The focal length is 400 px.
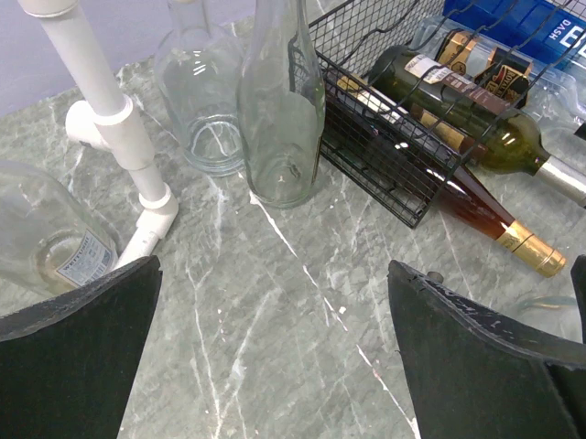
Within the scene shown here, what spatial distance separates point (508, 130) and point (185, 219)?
374 millimetres

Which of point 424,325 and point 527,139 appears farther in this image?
point 527,139

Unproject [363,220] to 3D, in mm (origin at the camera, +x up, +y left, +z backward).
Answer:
(-2, -81, -460)

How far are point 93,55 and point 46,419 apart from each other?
24.4cm

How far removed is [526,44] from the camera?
0.513m

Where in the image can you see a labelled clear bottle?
[3,229]

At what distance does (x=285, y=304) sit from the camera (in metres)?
0.415

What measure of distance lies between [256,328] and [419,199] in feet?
0.783

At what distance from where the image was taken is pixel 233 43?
37.0 cm

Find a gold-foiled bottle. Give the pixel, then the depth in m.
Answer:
(488, 215), 0.406 m

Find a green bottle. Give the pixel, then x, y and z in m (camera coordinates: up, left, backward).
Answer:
[511, 151], at (0.075, -0.239, -0.432)

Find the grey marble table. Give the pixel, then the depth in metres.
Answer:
(268, 366), 0.388 metres

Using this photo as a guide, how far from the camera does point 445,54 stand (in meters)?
0.500

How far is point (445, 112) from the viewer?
45.0 centimetres

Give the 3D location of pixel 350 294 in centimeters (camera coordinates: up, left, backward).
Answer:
(-7.9, -6.1, -42.2)

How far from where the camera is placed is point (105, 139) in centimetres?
31.2

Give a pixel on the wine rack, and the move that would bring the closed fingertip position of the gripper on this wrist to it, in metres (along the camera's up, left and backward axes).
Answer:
[375, 155], offset (0.090, -0.100, -0.294)

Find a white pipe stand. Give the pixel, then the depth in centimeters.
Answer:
(108, 110), 29.1 centimeters

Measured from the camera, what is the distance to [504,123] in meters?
0.433

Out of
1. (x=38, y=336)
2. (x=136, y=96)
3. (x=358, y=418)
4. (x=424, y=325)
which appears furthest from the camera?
(x=136, y=96)

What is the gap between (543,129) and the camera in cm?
52.7

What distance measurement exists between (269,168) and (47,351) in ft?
1.076

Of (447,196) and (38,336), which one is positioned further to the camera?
(447,196)
